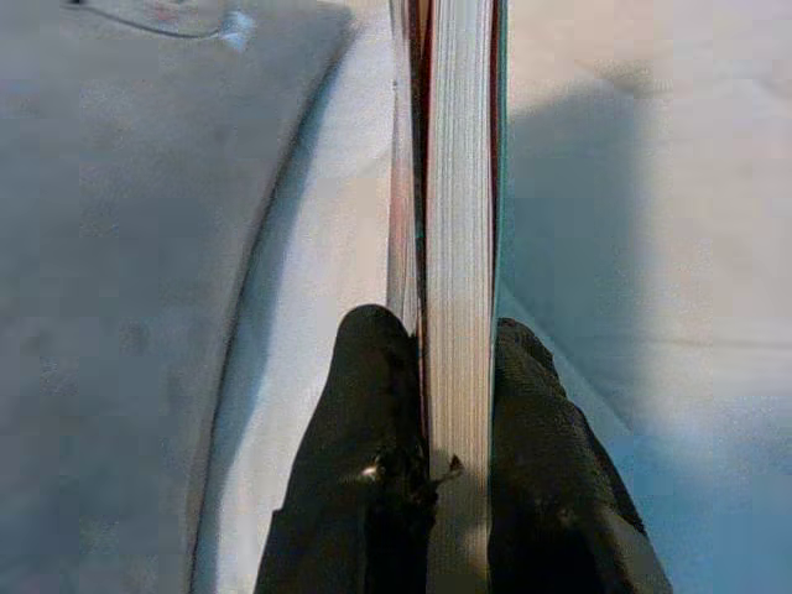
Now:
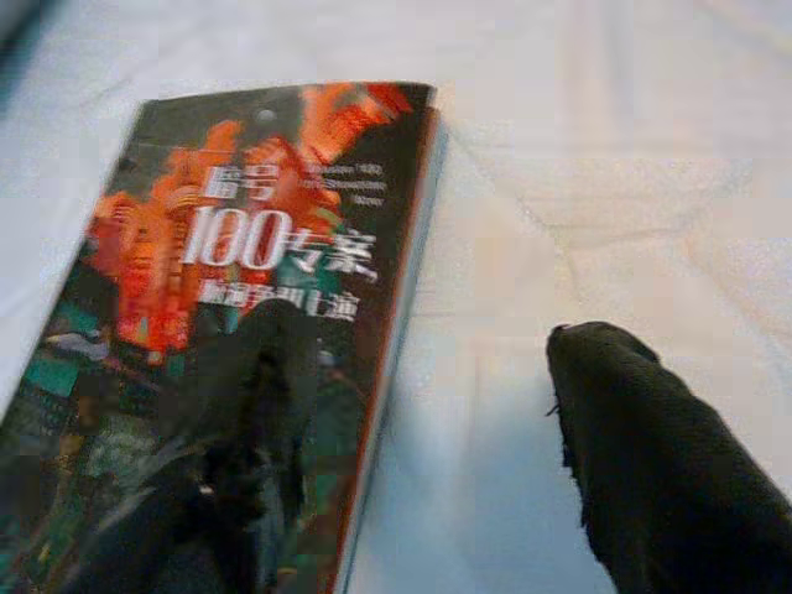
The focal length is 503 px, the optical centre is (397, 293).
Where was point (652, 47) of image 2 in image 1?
out of view
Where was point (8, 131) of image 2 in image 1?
[310, 202]
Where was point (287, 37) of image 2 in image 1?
[558, 52]
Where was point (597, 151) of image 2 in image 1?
out of view
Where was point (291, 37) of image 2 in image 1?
[562, 51]
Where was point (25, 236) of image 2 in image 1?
[345, 292]
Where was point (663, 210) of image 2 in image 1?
out of view
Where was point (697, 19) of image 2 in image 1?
out of view
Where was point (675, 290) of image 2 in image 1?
out of view
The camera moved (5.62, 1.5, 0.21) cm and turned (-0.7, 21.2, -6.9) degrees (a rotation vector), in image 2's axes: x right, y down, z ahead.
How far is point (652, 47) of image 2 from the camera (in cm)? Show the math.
Match in image 1: out of view, so can't triangulate
Estimated depth: about 20.7 cm
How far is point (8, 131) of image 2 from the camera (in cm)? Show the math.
Match in image 1: (310, 202)
Lens distortion: small
With the camera's turn undone = (310, 202) rotated by (0.7, -21.2, 6.9) degrees = (109, 158)
Parallax in x = 109 - 8 = 101 px
Pixels from centre = 109 - 397 = -288 px
Depth = (focal length * move right - pixels from centre * move ahead) / parallax = (503 * 5.62 - (-288) * 0.21) / 101 = (2826.86 - (-60.48)) / 101 = 2887.34 / 101 = 28.6 cm
